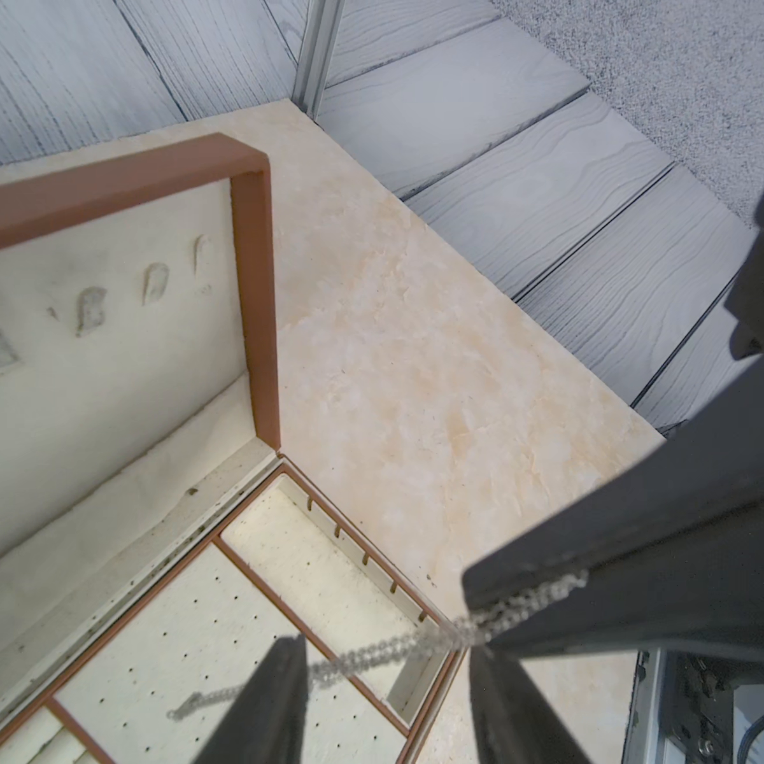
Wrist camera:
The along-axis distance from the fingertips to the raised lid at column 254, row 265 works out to 12.6 centimeters.
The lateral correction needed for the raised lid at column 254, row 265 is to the left.
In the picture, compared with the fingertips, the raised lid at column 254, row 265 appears higher.
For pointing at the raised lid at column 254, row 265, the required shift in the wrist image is up.
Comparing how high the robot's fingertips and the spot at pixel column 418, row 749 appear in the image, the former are higher.
